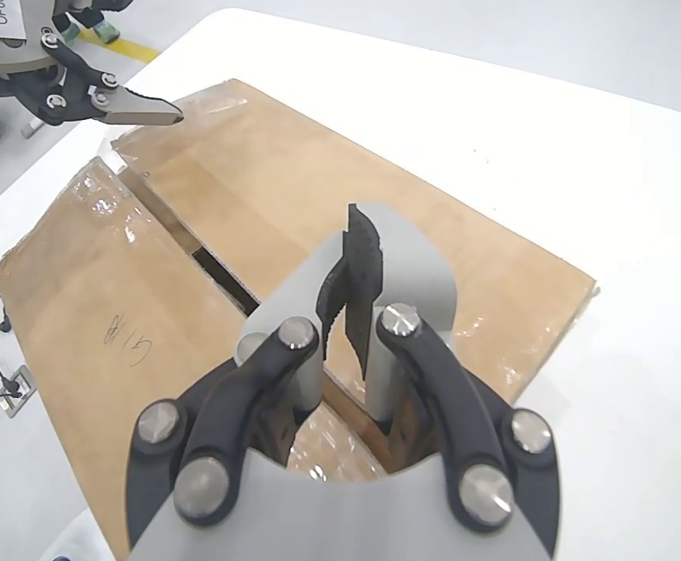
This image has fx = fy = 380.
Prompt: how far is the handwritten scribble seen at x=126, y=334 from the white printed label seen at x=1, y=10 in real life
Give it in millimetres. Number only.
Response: 188

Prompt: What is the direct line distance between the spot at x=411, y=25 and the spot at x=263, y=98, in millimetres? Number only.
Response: 1548

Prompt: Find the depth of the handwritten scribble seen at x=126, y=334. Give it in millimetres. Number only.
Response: 214

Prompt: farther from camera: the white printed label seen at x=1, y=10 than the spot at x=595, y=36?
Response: no

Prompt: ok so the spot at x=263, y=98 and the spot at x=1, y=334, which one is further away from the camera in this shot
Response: spot at x=1, y=334

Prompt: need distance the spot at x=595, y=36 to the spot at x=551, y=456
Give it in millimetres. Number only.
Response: 1747

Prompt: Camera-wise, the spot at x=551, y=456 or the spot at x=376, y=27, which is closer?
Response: spot at x=551, y=456

